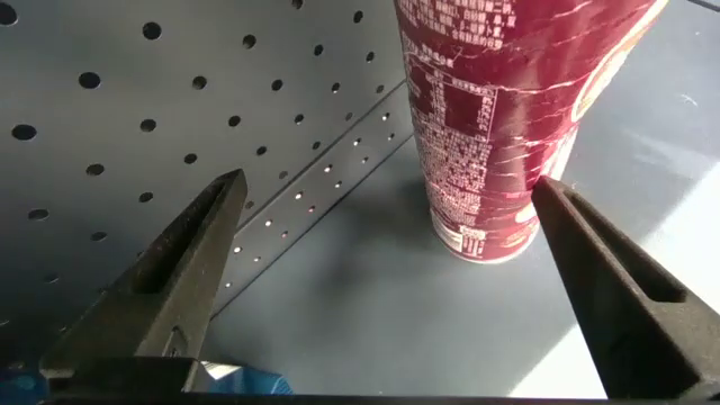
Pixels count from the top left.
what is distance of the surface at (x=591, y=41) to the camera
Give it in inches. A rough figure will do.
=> Estimated at 3in.
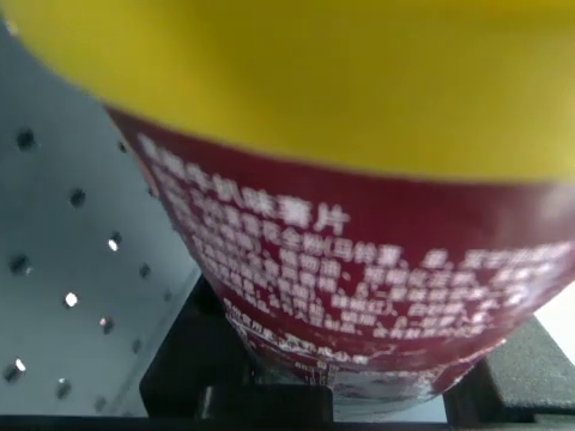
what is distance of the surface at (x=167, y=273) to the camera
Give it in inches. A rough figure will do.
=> Estimated at 7in.
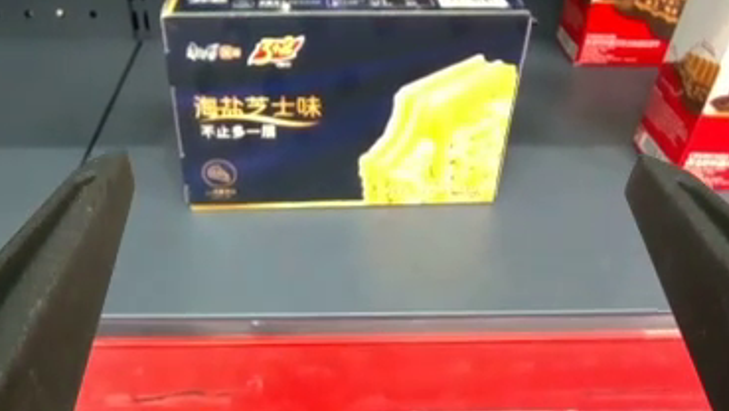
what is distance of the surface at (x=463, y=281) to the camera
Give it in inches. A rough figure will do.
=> Estimated at 11in.
